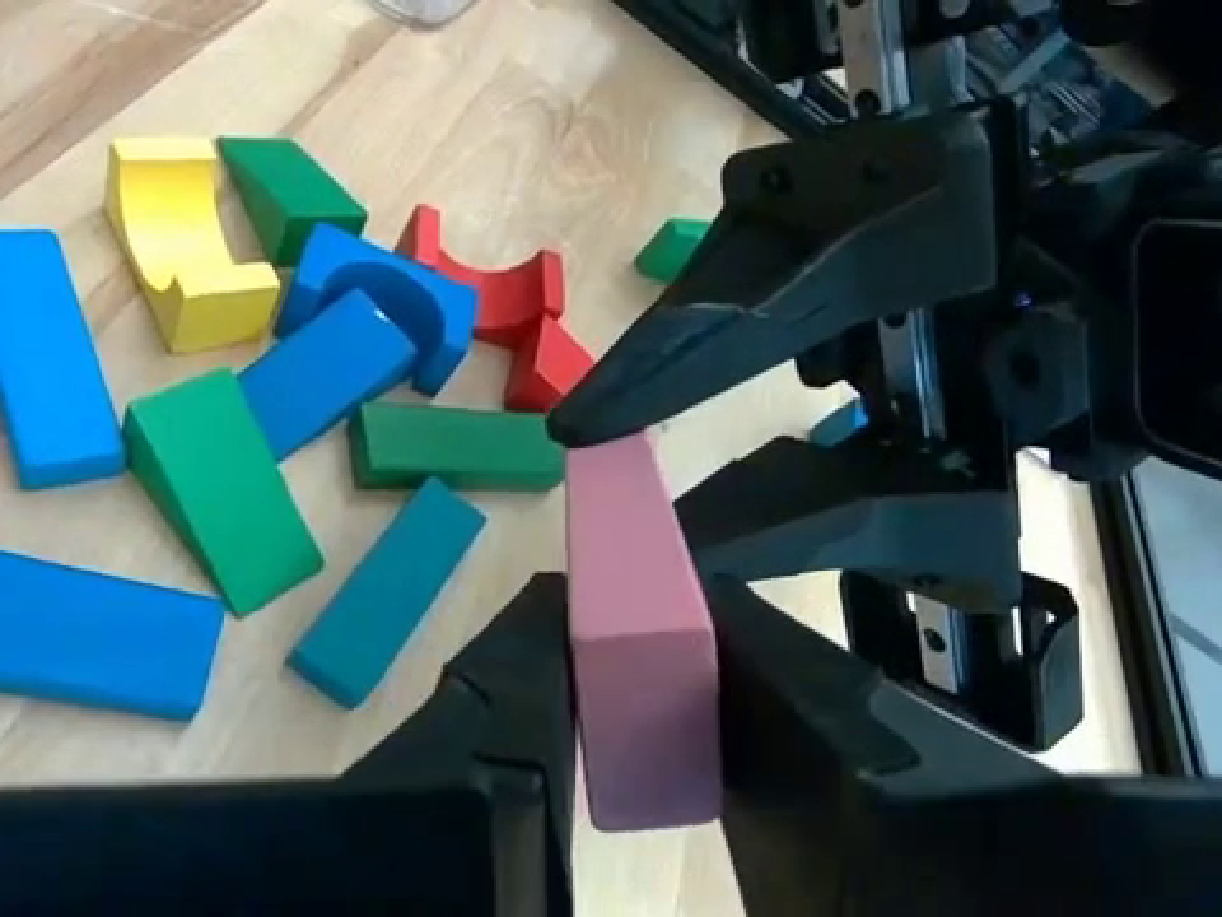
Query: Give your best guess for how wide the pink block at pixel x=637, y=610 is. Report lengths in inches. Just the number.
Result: 0.5
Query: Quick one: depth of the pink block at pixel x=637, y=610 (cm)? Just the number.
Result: 8.5
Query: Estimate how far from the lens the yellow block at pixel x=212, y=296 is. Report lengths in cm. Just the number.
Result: 23.7
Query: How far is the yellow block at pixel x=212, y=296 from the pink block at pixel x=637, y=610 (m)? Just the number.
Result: 0.196
